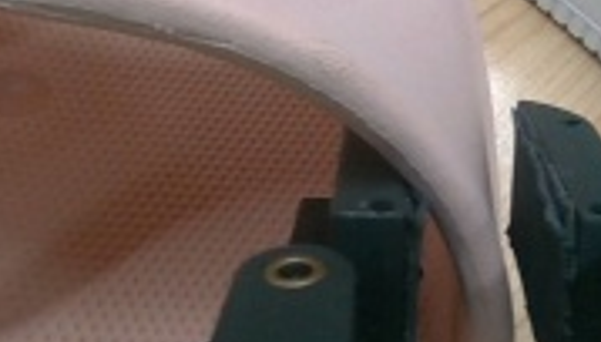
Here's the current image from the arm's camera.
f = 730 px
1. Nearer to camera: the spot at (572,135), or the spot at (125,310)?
The spot at (572,135) sits closer.
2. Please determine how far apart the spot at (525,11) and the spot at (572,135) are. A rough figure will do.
Best guess: 9 centimetres.
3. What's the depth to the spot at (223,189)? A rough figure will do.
I'd say 14 centimetres.
